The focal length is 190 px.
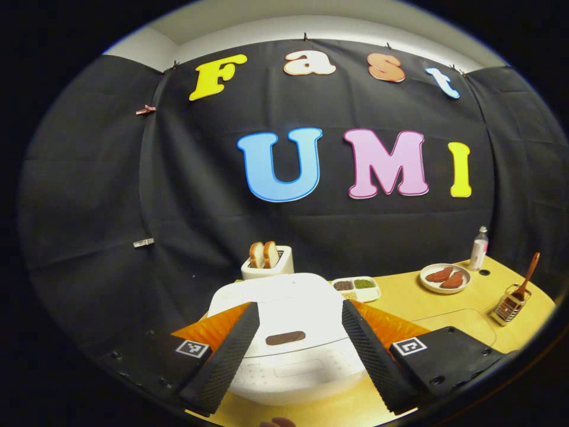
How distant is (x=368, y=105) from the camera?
58.5 cm

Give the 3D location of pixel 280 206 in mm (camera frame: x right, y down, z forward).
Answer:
(-17, -31, 704)

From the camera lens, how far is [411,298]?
0.419 m

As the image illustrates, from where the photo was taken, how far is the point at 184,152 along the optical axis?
0.696m

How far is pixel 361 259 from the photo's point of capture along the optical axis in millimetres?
698

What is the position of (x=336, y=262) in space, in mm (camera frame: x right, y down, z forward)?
(207, 223, 718)

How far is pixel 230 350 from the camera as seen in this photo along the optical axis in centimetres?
7.5

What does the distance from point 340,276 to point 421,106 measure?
929 millimetres

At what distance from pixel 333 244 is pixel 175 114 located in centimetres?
96.0

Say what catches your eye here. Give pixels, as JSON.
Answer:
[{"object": "spoon", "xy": [531, 269]}, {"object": "white rice cooker", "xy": [285, 323]}]

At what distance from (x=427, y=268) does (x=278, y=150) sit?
754 millimetres

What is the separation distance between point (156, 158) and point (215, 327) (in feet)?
2.956

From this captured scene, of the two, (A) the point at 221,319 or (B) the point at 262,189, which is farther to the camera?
(B) the point at 262,189

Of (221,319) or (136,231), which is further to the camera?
(136,231)

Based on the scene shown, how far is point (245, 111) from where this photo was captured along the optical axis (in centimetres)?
64.3

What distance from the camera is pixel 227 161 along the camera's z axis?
0.692m

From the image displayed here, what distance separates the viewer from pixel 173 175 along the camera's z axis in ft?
2.356
